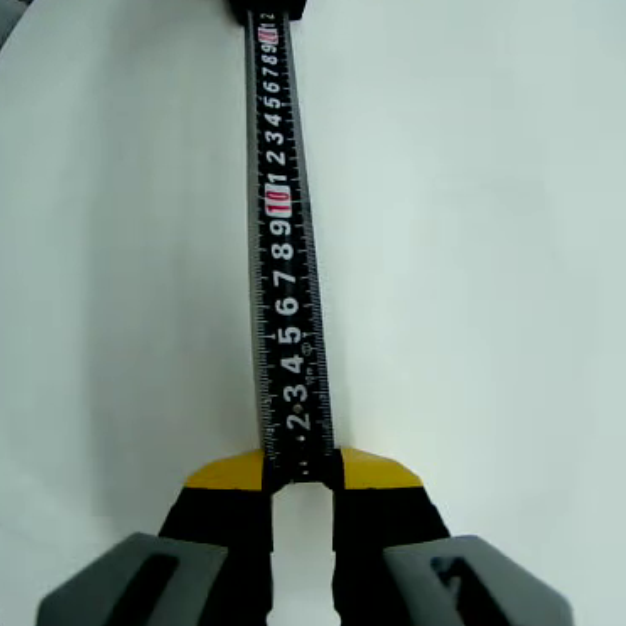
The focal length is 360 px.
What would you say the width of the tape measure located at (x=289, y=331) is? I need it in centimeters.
2.2cm

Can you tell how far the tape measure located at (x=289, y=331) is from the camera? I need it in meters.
0.117m

